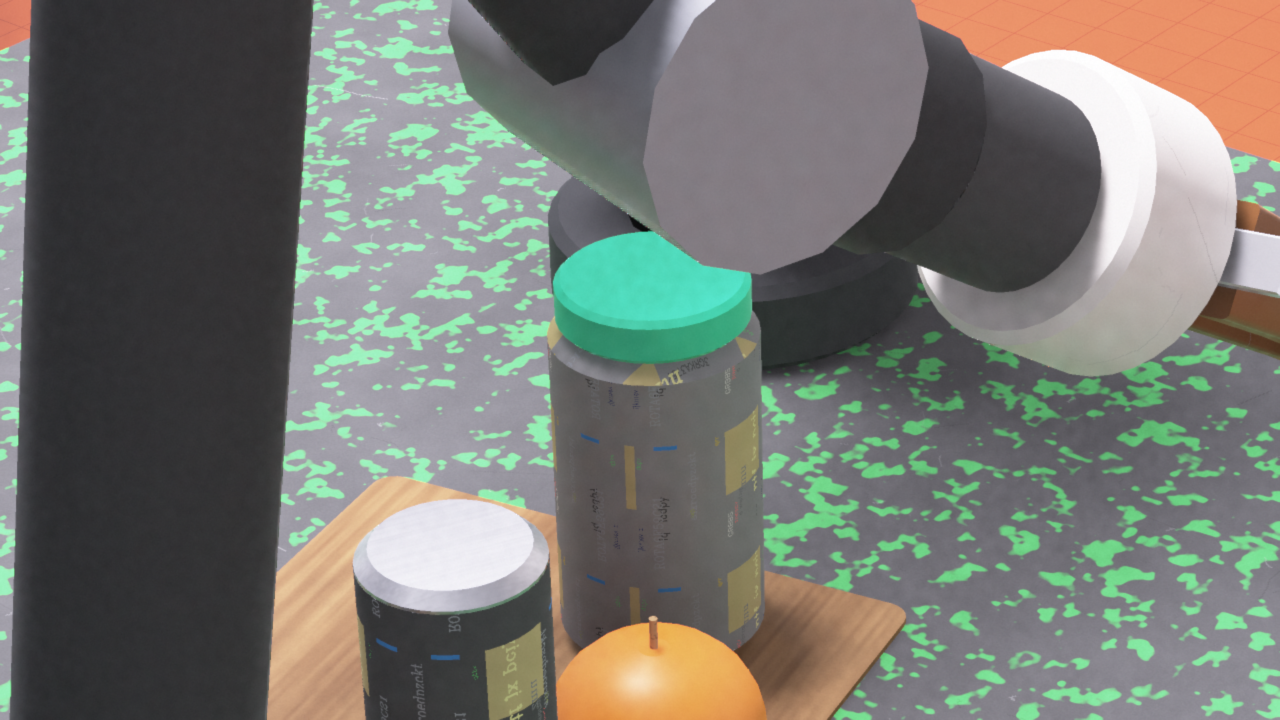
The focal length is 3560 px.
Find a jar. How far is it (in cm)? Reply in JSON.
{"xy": [656, 442], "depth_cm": 108.5}
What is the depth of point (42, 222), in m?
0.705
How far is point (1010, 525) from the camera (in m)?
1.208
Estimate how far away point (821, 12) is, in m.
0.732
